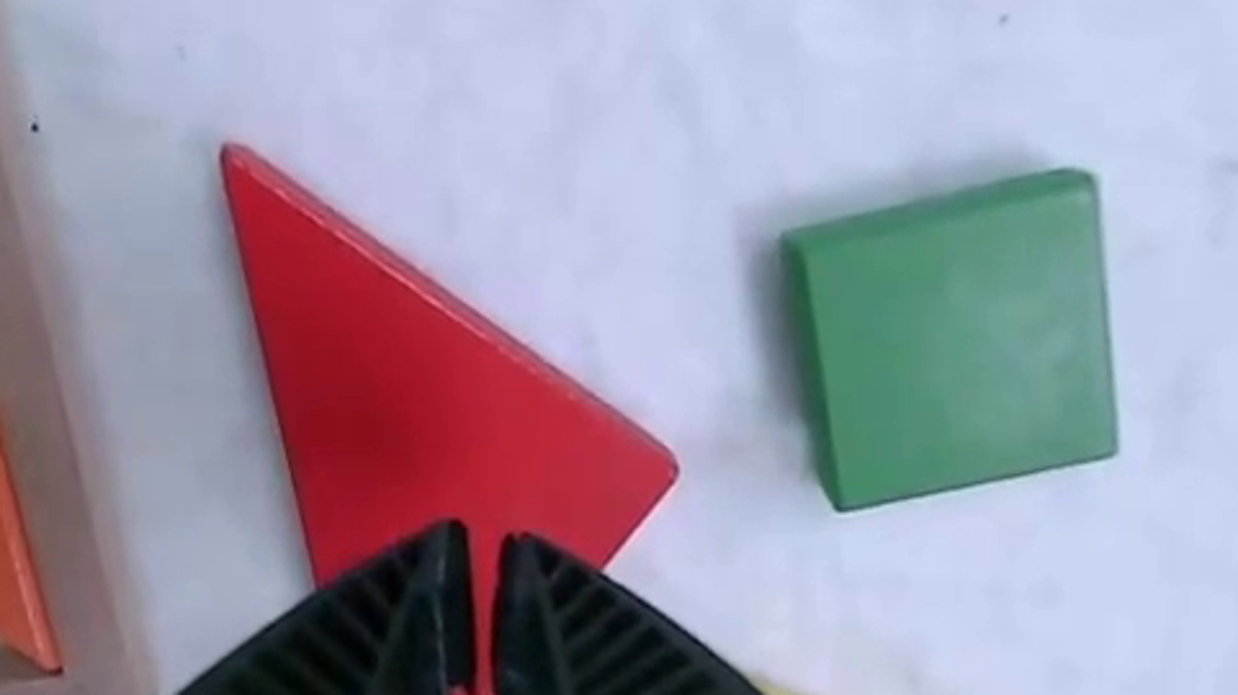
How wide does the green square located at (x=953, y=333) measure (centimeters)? Maybe 3.6 cm.
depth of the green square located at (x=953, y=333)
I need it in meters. About 0.139 m from the camera.
